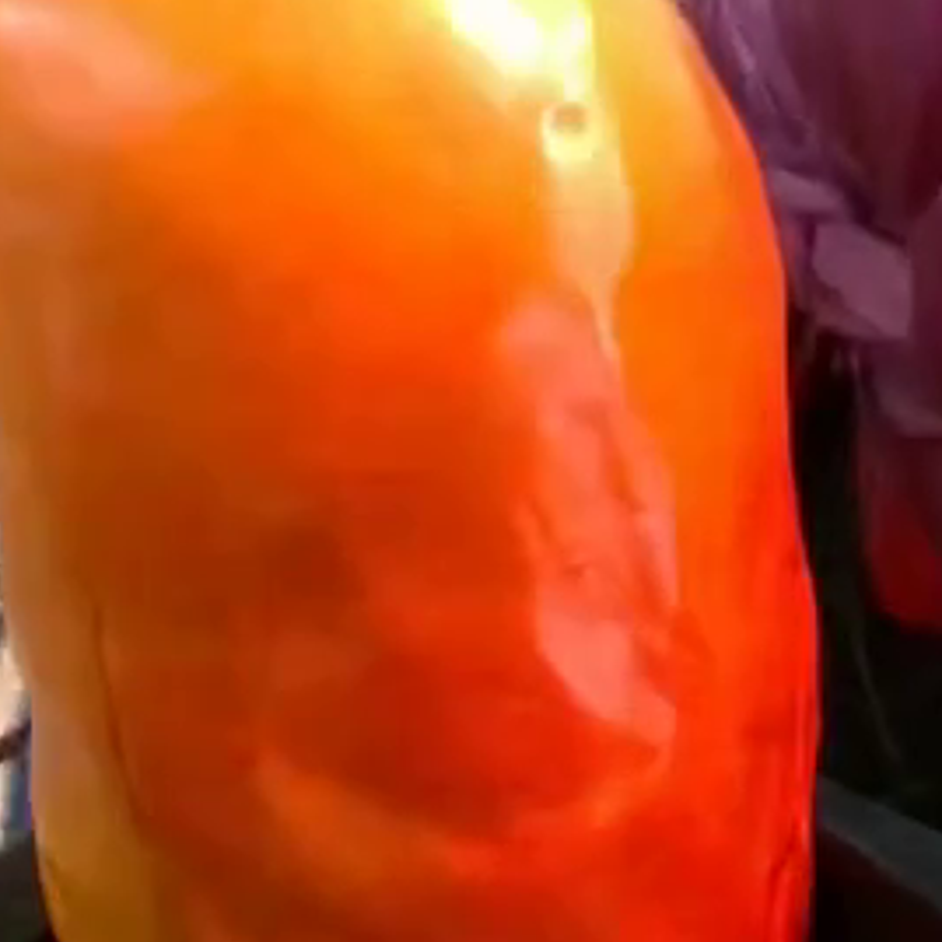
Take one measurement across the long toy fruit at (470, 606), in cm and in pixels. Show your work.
Physical size ~ 5.1 cm
Edges: (11, 650), (806, 574)
Size in pixels = sqrt((806 - 11)**2 + (650 - 574)**2) = 799 px
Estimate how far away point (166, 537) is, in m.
0.063
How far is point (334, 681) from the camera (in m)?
0.062
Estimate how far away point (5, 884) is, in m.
0.078
